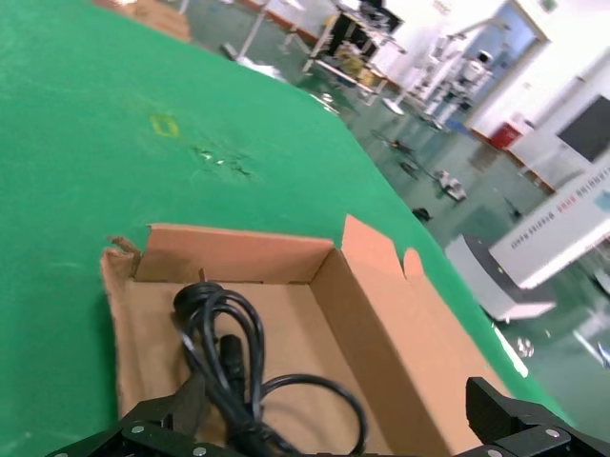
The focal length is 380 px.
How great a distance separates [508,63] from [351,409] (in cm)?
660.6

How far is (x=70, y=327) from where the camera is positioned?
0.762 ft

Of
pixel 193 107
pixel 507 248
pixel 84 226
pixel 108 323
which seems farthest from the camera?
pixel 507 248

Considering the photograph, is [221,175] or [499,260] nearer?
[221,175]

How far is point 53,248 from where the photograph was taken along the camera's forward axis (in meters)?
0.264

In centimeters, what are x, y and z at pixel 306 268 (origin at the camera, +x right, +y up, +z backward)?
(-0.1, -3.6, -36.4)

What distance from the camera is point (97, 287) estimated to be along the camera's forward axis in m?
0.261

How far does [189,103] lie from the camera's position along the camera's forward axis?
52.1 centimetres

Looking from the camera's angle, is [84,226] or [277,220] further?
[277,220]

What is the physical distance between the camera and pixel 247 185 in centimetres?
45.7

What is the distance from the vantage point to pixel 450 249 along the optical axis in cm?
225.9

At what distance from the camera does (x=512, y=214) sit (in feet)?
14.914

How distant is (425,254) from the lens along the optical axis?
0.585m

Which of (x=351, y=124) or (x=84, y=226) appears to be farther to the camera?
(x=351, y=124)

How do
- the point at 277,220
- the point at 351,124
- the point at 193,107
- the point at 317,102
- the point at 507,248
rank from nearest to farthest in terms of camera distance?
1. the point at 277,220
2. the point at 193,107
3. the point at 317,102
4. the point at 507,248
5. the point at 351,124

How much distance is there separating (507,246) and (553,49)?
497.2cm

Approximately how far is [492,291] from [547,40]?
5.219 meters

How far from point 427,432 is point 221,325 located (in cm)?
17.6

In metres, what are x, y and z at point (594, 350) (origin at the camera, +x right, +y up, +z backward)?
(2.254, -0.944, -2.897)

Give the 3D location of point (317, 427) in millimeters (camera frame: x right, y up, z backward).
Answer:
(8, -147, -276)

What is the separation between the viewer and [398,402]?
297mm

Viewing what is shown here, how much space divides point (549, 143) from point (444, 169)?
2933mm

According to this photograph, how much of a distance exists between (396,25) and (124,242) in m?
4.754
